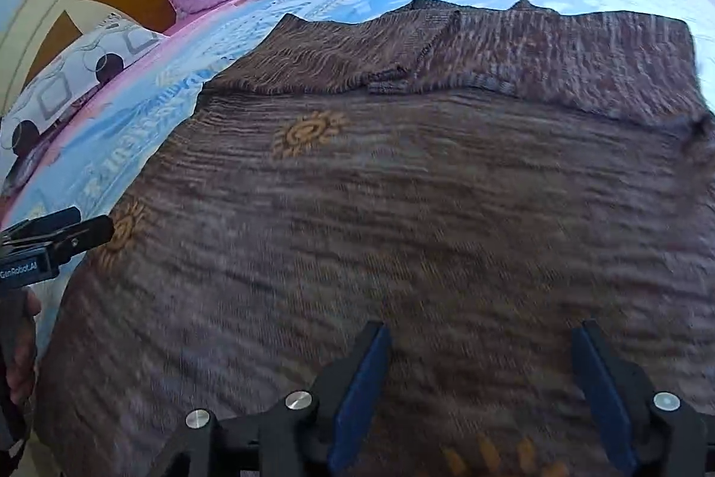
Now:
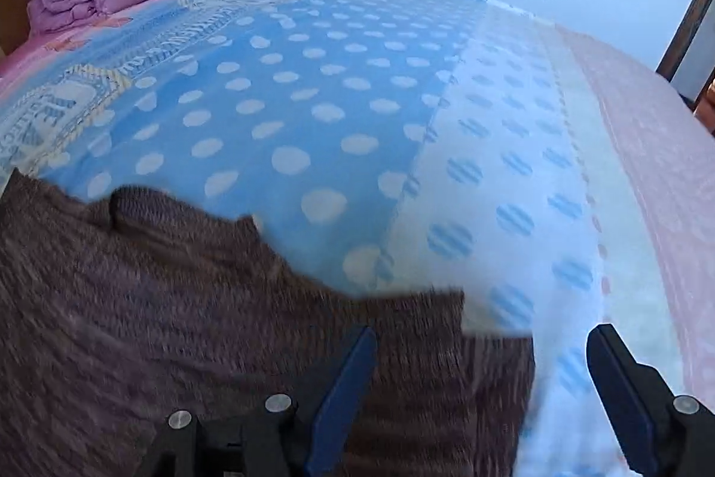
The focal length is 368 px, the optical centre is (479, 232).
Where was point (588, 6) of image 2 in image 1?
out of view
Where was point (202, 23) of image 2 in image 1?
out of view
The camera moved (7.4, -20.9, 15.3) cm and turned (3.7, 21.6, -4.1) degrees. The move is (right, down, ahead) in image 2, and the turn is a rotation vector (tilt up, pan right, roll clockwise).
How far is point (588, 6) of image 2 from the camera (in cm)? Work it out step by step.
In image 1: out of view, so can't triangulate
Depth ≈ 164.8 cm
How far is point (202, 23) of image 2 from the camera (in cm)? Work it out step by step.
In image 1: out of view, so can't triangulate
Depth ≈ 39.7 cm
